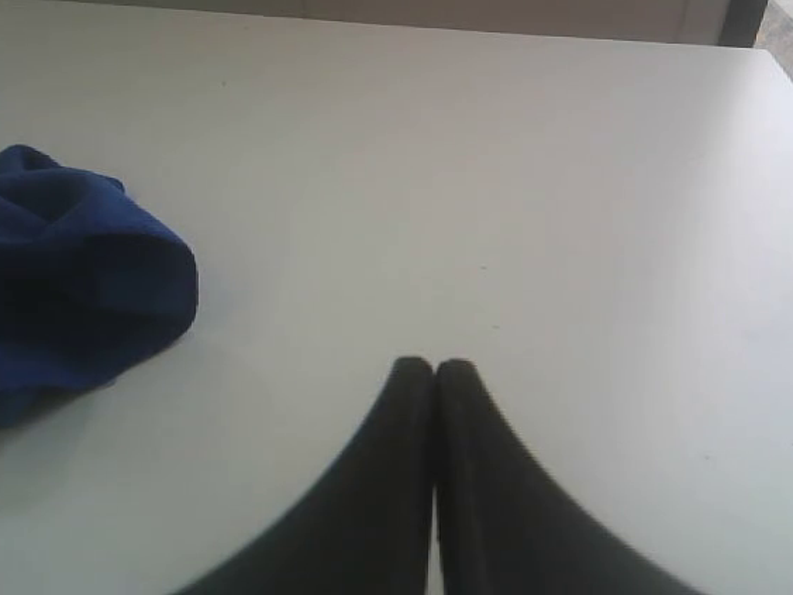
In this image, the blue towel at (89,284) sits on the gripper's left.
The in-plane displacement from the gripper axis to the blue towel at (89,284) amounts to 6in left and 3in down.
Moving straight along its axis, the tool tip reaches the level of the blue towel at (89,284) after 8in.
